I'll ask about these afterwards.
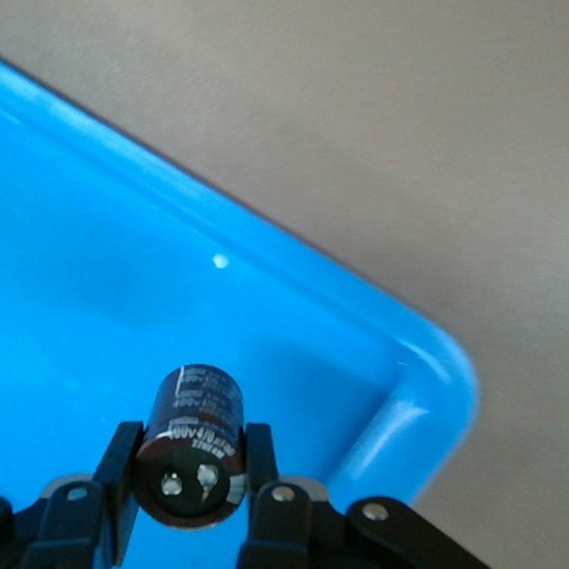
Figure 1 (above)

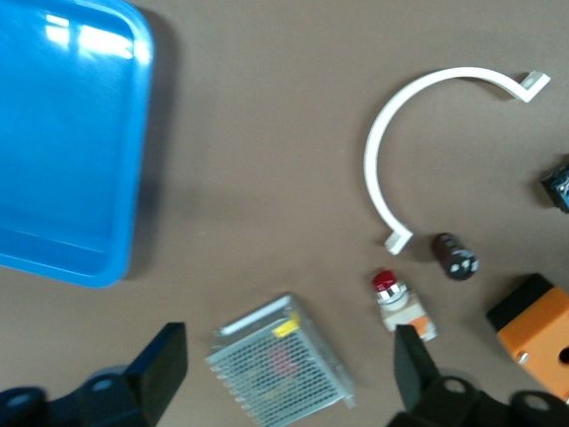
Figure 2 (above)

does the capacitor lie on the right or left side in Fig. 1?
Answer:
Left
